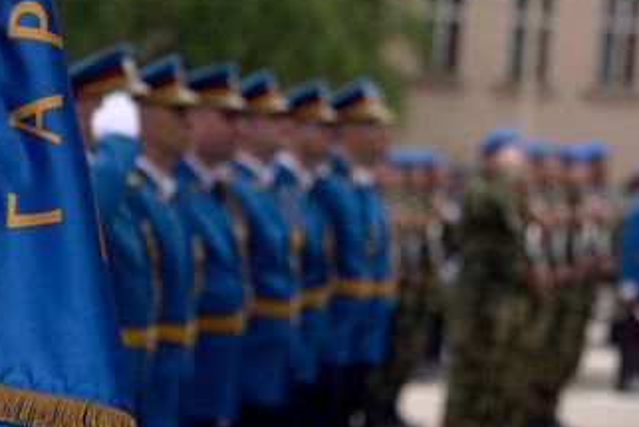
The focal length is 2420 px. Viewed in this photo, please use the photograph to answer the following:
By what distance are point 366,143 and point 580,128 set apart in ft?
150

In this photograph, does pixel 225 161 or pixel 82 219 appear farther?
pixel 225 161

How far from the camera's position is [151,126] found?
759 cm

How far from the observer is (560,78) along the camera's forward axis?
55.7 meters

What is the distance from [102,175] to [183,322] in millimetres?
598

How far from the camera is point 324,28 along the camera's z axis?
38.3m

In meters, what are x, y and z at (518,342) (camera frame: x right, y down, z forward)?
(1.14, 0.74, 13.90)

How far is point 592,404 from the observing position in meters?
19.5

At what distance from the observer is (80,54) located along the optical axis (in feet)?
125

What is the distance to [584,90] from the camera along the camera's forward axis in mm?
55566

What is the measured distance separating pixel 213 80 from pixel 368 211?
221 centimetres

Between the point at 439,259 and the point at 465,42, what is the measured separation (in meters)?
38.2

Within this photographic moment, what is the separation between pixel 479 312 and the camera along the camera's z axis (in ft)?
43.2

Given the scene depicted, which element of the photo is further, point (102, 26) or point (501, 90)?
point (501, 90)

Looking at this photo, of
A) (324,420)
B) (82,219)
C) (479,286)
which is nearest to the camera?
(82,219)

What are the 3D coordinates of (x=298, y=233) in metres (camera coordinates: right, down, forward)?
(-0.08, 0.08, 9.21)

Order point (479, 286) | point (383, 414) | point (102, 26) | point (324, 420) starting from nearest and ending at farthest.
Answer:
point (324, 420)
point (479, 286)
point (383, 414)
point (102, 26)

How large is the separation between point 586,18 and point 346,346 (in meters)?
45.7

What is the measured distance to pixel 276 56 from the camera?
38545mm

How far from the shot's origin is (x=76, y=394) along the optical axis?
4515 mm

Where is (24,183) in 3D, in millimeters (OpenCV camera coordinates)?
(-556, -56, 4565)

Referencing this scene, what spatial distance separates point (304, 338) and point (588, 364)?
15.2 m
